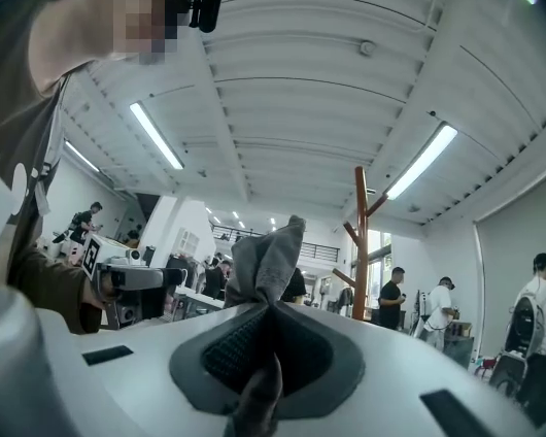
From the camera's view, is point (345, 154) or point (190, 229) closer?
point (345, 154)

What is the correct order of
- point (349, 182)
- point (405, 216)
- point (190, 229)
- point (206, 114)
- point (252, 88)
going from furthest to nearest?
1. point (190, 229)
2. point (405, 216)
3. point (349, 182)
4. point (206, 114)
5. point (252, 88)

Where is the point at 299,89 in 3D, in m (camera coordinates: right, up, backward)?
(0.250, 1.227, -1.233)

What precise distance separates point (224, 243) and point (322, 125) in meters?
5.76

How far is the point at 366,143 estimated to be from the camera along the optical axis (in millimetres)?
1571

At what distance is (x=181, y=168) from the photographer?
2219 millimetres

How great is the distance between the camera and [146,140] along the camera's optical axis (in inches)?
86.20

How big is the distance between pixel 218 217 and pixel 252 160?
3.92 metres

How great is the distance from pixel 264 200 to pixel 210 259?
15.372 feet

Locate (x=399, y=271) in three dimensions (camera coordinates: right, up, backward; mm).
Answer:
(2210, -909, -2205)

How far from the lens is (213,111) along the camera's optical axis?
58.66 inches

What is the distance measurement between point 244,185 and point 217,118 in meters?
1.33

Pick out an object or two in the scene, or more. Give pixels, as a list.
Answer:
- cloth (265, 263)

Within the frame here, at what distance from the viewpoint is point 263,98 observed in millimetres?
1388

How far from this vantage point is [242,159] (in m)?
2.31

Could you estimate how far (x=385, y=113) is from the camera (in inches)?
46.53

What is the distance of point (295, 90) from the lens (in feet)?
4.10

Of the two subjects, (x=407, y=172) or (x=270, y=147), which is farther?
(x=270, y=147)
